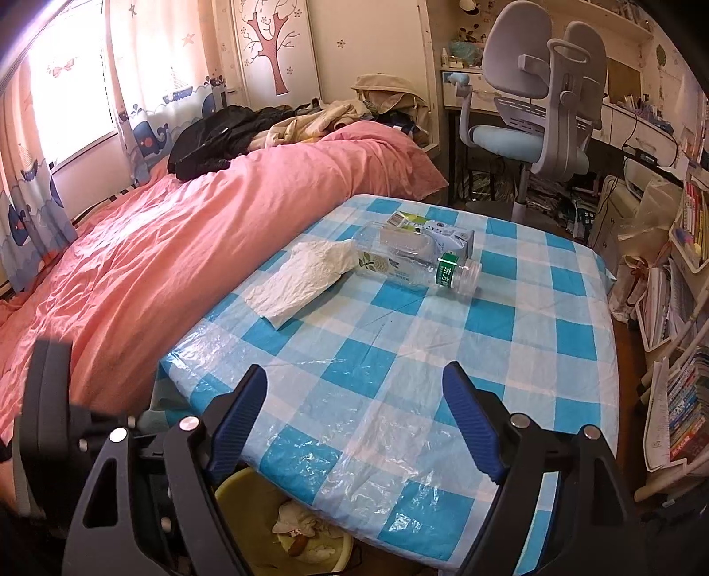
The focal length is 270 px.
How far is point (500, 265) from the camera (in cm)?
34.5
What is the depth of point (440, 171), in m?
1.180
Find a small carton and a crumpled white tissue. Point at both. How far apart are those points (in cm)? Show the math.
Small carton: at (443, 233), depth ≈ 33.9 cm
Crumpled white tissue: at (306, 276), depth ≈ 32.8 cm
Gap across the image ≈ 18.5 cm
Depth gap = 33.9 − 32.8 = 1.1 cm
Total distance = √(gap across the image² + depth gap²) = √(18.5² + 1.1²) = 18.5 cm
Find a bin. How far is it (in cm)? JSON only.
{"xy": [234, 487], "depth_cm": 31.6}
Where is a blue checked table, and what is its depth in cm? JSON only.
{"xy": [399, 354], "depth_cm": 26.3}
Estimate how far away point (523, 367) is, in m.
0.227
